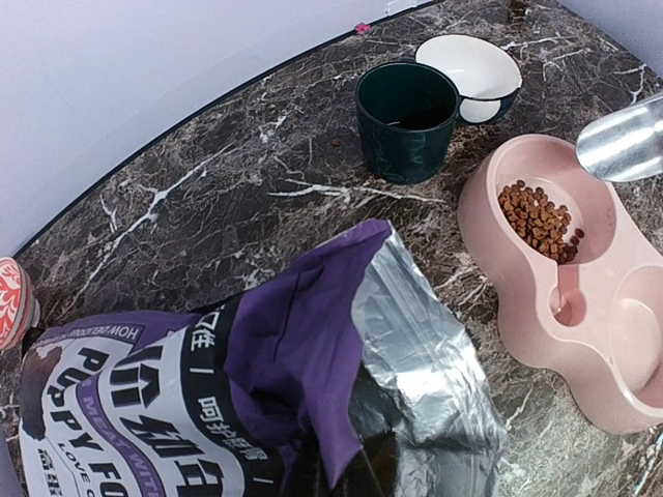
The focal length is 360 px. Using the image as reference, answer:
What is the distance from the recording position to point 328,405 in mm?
76

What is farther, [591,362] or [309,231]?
[309,231]

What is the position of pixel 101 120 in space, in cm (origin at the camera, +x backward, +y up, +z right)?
(-36.0, 16.0, -27.4)

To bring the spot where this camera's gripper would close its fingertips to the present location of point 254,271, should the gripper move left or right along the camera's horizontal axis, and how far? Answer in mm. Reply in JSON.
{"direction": "left", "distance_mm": 65}

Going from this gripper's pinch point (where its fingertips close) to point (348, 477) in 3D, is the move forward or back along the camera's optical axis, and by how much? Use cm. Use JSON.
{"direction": "back", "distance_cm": 2.8}

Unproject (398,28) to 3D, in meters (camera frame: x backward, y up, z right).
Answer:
(-0.437, 0.319, 0.108)

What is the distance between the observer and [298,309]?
0.413 feet

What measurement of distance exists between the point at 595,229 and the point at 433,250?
15.9cm

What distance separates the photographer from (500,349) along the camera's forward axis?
26.1 cm

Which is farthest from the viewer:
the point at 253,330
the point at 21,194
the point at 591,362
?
the point at 21,194

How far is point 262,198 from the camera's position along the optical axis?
0.348m

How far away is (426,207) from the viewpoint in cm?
32.0

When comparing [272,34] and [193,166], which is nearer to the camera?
[193,166]

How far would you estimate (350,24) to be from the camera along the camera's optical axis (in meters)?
0.460

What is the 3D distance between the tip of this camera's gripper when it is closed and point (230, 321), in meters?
0.054

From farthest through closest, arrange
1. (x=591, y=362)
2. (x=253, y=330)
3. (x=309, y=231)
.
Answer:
(x=309, y=231), (x=591, y=362), (x=253, y=330)

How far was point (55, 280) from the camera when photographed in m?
0.351

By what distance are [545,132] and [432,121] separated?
15.0 cm

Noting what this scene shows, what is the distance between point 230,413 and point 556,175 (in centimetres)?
34.4

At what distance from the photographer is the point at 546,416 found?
0.231 metres

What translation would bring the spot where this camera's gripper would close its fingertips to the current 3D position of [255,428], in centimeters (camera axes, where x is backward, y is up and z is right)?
(-1.4, -0.5, -2.5)

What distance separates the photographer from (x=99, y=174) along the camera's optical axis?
16.31 inches

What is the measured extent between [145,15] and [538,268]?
1.483ft

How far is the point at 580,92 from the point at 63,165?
68.6 centimetres

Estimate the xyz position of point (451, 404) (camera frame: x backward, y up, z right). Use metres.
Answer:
(-0.162, -0.079, 0.065)

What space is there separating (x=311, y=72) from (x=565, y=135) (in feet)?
1.053

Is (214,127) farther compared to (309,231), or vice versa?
(214,127)
